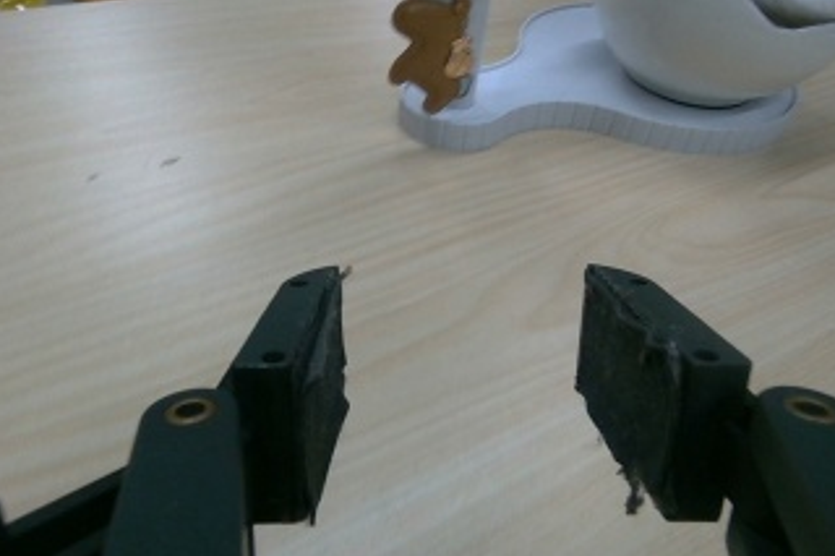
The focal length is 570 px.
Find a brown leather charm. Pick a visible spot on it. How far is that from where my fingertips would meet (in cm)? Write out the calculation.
Where the fingertips would meet: at (465, 306), depth ≈ 11.4 cm
Brown leather charm: at (431, 19), depth ≈ 24.9 cm
Ahead = object depth − fingertip depth = 24.9 − 11.4 = 13.5 cm
Right of the fingertips ≈ -0.3 cm
Down from the fingertips ≈ -11.7 cm
Distance = √(ahead² + right² + down²) = √(13.5² + (-0.3)² + (-11.7)²) = 17.9 cm
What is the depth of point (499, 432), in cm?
17.8
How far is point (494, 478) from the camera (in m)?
0.167
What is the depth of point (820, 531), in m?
0.050
